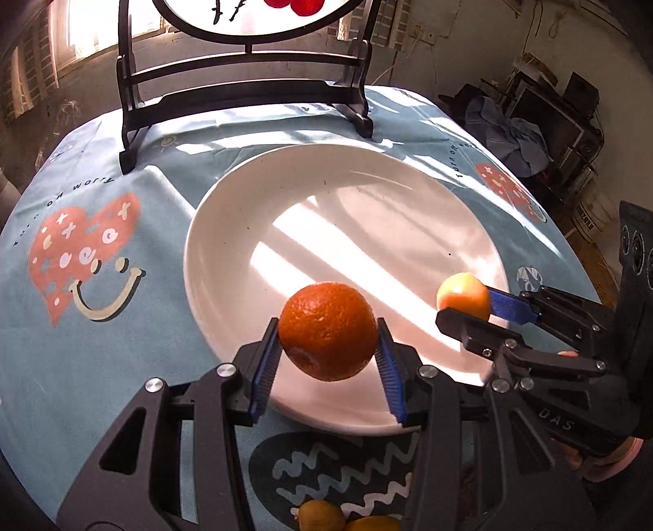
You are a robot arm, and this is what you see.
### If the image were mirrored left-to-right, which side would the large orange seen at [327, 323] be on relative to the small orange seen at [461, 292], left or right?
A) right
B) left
A) right

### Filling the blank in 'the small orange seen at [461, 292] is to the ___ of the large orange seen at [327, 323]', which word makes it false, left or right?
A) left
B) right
A) left

